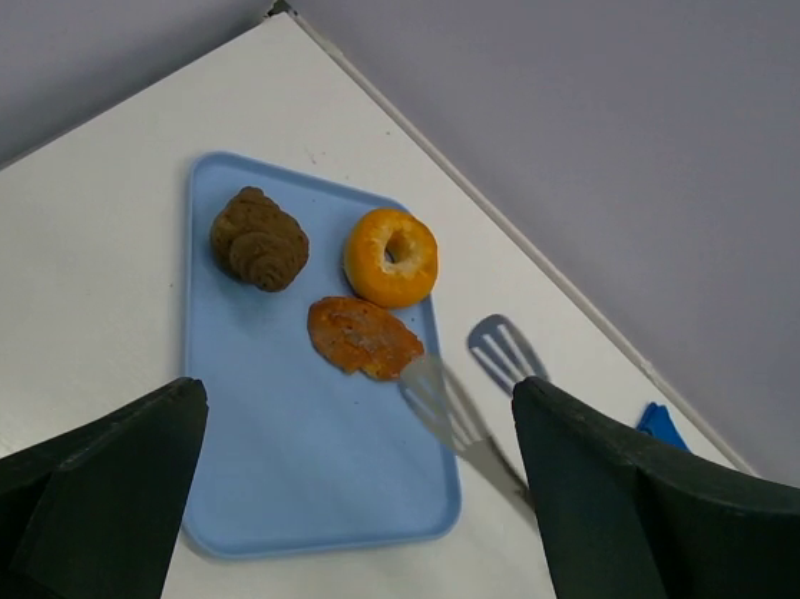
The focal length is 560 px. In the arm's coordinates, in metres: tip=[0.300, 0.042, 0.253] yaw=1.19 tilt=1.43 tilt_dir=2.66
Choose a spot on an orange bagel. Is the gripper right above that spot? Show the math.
Orange bagel: pixel (392, 250)
Going straight down, the gripper lands at: (147, 526)
Error right in the picture ~ 0.153 m
Error up in the picture ~ 0.238 m
Picture right, in the arm's axes = (cos(yaw), sin(yaw)) = (cos(1.19), sin(1.19)) = (0.372, 0.928)
Picture up, in the arm's axes = (-sin(yaw), cos(yaw)) = (-0.928, 0.372)
Move = error right * picture right + error up * picture up = 0.153 * (0.372, 0.928) + 0.238 * (-0.928, 0.372) = (-0.164, 0.231) m
Goal = tip + move = (0.300, 0.042) + (-0.164, 0.231) = (0.136, 0.273) m
Distance to move = sqrt((-0.164)**2 + 0.231**2) = 0.283 m
Lined up (within 0.02 m)? 0.283 >= 0.02, so no
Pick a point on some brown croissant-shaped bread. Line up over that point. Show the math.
Brown croissant-shaped bread: pixel (260, 245)
Going straight down, the gripper lands at: (147, 526)
Error right in the picture ~ 0.029 m
Error up in the picture ~ 0.181 m
Picture right, in the arm's axes = (cos(yaw), sin(yaw)) = (cos(1.19), sin(1.19)) = (0.372, 0.928)
Picture up, in the arm's axes = (-sin(yaw), cos(yaw)) = (-0.928, 0.372)
Move = error right * picture right + error up * picture up = 0.029 * (0.372, 0.928) + 0.181 * (-0.928, 0.372) = (-0.157, 0.094) m
Goal = tip + move = (0.300, 0.042) + (-0.157, 0.094) = (0.143, 0.136) m
Distance to move = sqrt((-0.157)**2 + 0.094**2) = 0.183 m
Lined up to begin with (within 0.02 m)? 0.183 >= 0.02, so no
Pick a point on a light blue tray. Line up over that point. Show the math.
Light blue tray: pixel (317, 460)
Going straight down, the gripper lands at: (147, 526)
Error right in the picture ~ 0.107 m
Error up in the picture ~ 0.055 m
Picture right, in the arm's axes = (cos(yaw), sin(yaw)) = (cos(1.19), sin(1.19)) = (0.372, 0.928)
Picture up, in the arm's axes = (-sin(yaw), cos(yaw)) = (-0.928, 0.372)
Move = error right * picture right + error up * picture up = 0.107 * (0.372, 0.928) + 0.055 * (-0.928, 0.372) = (-0.011, 0.120) m
Goal = tip + move = (0.300, 0.042) + (-0.011, 0.120) = (0.289, 0.162) m
Distance to move = sqrt((-0.011)**2 + 0.120**2) = 0.121 m
Lined up to begin with (within 0.02 m)? 0.121 >= 0.02, so no
